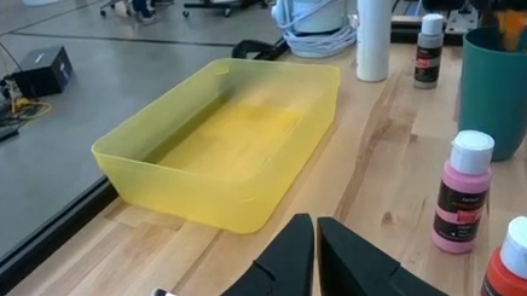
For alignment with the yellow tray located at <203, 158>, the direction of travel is left.
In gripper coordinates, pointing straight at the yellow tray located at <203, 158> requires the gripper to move down.
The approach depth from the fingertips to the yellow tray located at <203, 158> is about 34.6 centimeters.
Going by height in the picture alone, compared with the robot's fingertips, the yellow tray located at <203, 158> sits higher.
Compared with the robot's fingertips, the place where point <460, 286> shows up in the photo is lower.
